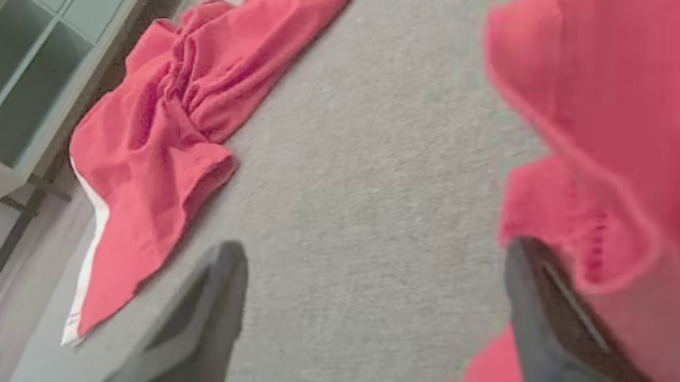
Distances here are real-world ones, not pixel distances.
| point <285, 39> distance from point <403, 248> | 17.2 centimetres |
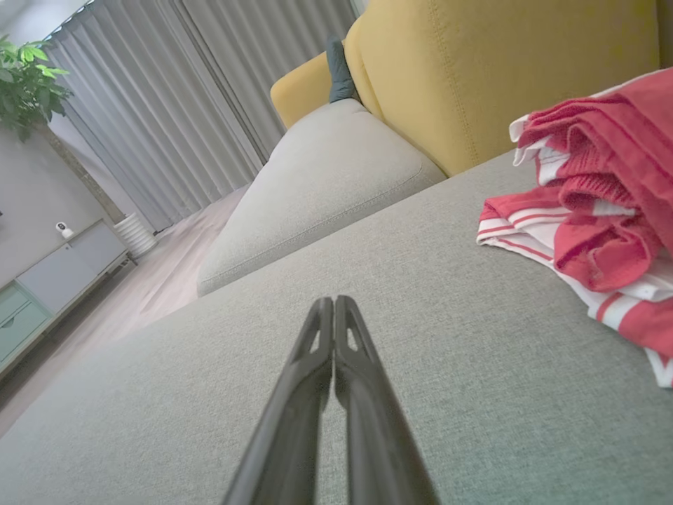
| point <188, 54> distance from point <316, 52> | 120.6 centimetres |
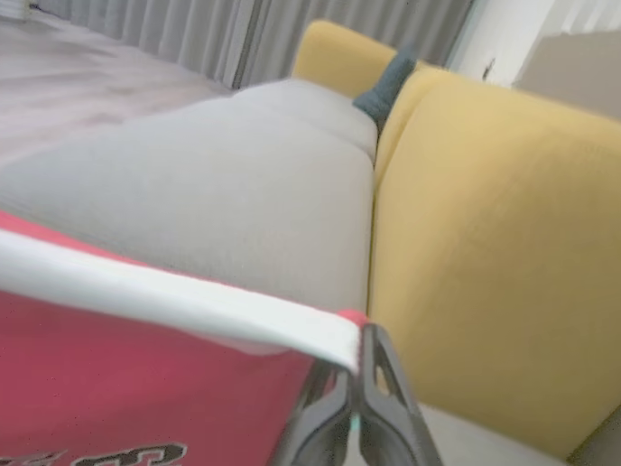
| point <307, 144> distance from point <442, 108> | 43.0 centimetres |
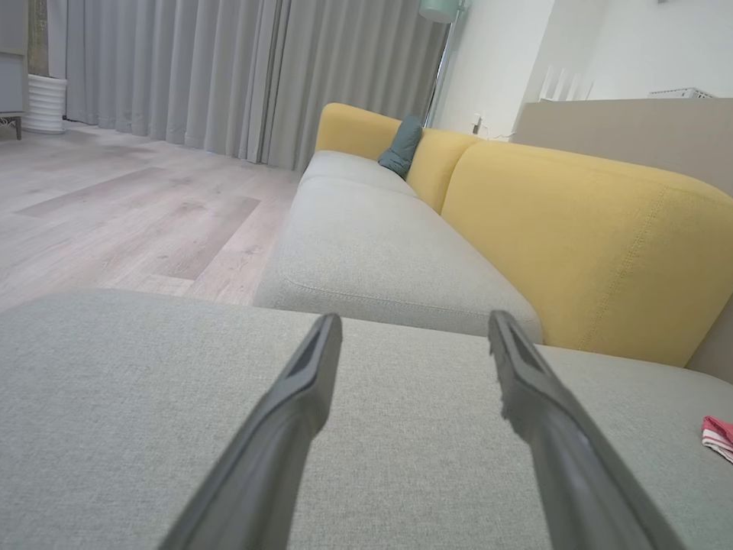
| point <540, 131> distance from point <37, 193> | 214.7 centimetres |
